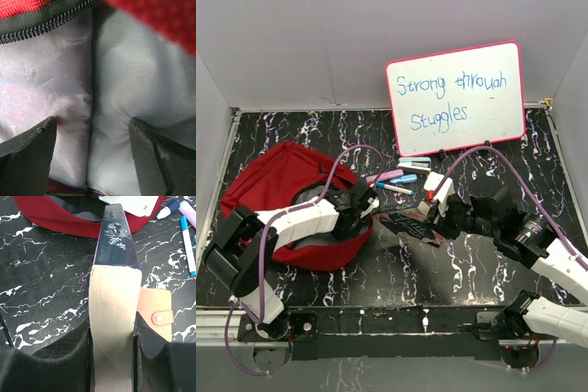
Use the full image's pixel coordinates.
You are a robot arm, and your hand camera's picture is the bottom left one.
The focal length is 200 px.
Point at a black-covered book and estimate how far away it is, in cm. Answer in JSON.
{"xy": [114, 285], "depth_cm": 8.7}
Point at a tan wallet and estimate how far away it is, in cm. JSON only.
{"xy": [156, 312], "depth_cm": 34.6}
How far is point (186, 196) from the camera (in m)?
0.423
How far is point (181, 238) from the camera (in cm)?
40.2
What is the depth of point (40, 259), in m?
0.353
